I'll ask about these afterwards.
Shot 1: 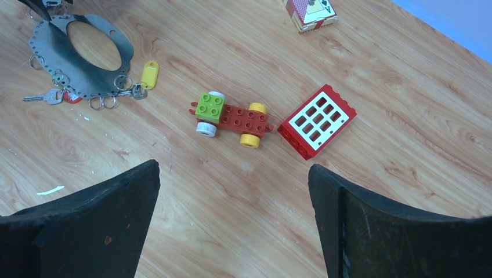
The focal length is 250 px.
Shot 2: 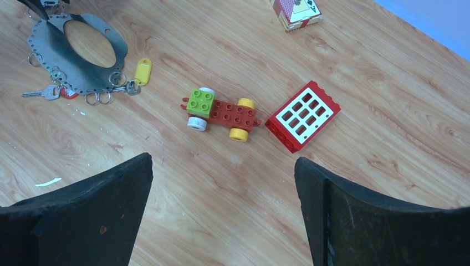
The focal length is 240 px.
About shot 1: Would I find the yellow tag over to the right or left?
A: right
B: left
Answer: B
